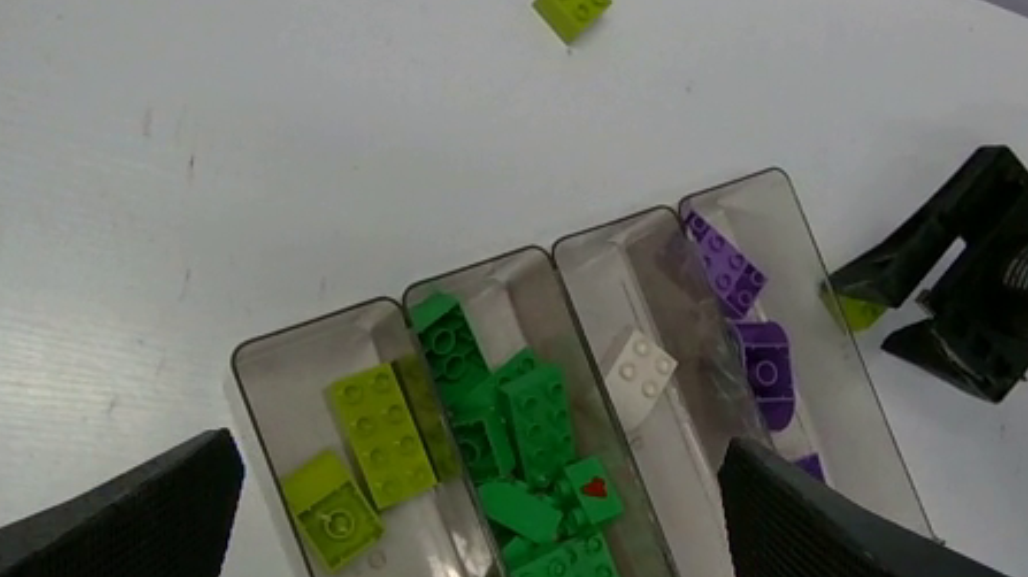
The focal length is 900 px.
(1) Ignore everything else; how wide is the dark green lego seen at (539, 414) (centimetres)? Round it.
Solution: Best guess: 3 centimetres.
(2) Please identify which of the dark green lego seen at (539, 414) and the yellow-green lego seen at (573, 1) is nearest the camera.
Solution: The dark green lego is closer.
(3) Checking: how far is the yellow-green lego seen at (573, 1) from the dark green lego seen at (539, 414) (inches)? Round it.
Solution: ~9 inches
